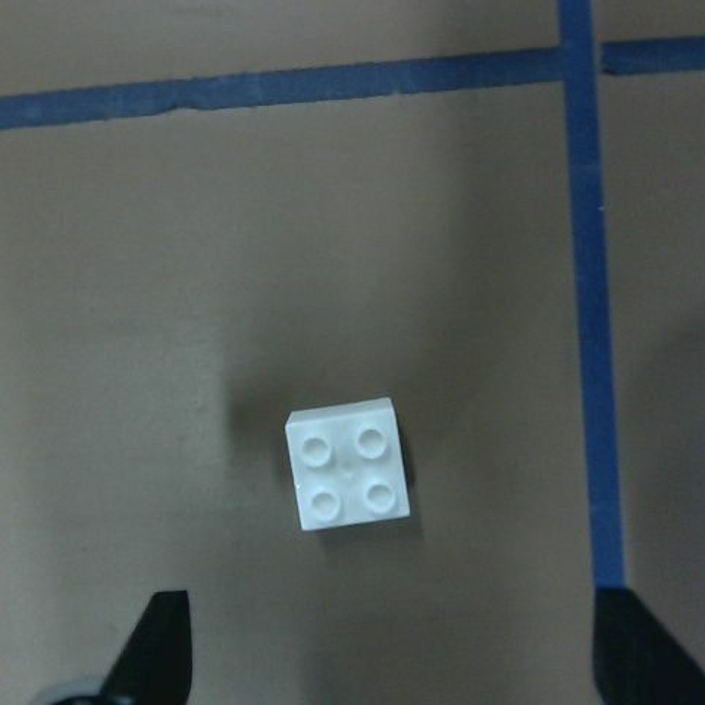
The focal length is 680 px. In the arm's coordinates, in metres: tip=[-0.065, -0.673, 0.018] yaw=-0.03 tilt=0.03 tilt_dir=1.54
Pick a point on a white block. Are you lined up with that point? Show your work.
White block: at (344, 447)
Where the gripper would land: (386, 540)
Gap right in the picture ≈ -0.012 m
Gap up in the picture ≈ 0.030 m
Picture right, in the arm's axes = (cos(yaw), sin(yaw)) = (cos(-0.03), sin(-0.03)) = (1.000, -0.030)
Picture up, in the arm's axes = (-sin(yaw), cos(yaw)) = (0.030, 1.000)
Move = gap right × picture right + gap up × picture up = -0.012 × (1.000, -0.030) + 0.030 × (0.030, 1.000) = (-0.011, 0.030) m
Target = tip + move = (-0.065, -0.673) + (-0.011, 0.030) = (-0.076, -0.643) m
Length of the move = √((-0.011)² + 0.030²) = 0.032 m
Lined up (within 0.02 m)? 0.032 ≥ 0.02, so no
